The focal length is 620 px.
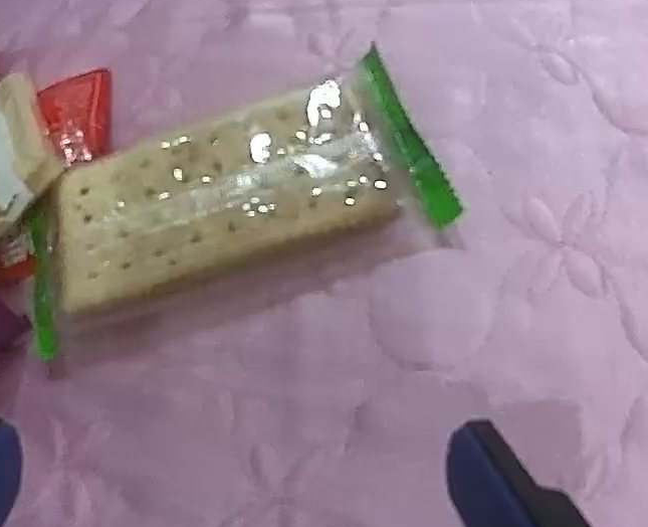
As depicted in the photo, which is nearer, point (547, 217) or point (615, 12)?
point (547, 217)

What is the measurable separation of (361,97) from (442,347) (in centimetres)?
7.7

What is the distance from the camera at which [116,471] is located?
152mm

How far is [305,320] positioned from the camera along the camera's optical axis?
16.1 centimetres

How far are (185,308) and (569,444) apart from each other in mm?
108

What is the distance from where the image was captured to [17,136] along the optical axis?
184 millimetres

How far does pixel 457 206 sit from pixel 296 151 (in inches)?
1.89

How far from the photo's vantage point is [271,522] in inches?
5.52

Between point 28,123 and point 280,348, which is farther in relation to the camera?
point 28,123

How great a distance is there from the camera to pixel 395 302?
15.8 cm

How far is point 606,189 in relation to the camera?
15.9 cm

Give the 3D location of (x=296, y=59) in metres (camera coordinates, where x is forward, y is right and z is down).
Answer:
(0.200, -0.008, -0.069)

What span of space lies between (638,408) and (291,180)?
11.1cm

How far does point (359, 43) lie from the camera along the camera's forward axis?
0.198 meters

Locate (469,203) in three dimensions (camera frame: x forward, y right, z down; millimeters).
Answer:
(165, 40, -16)

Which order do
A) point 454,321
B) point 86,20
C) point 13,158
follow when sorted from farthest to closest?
point 86,20 → point 13,158 → point 454,321

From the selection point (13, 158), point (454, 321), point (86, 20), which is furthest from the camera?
point (86, 20)

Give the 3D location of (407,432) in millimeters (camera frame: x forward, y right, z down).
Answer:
(144, 21, 40)

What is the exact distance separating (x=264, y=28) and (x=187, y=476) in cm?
15.3

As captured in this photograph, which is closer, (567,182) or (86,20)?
(567,182)

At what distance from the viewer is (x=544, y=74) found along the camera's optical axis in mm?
178

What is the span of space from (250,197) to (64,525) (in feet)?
0.348

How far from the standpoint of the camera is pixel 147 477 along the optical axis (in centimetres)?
15.1
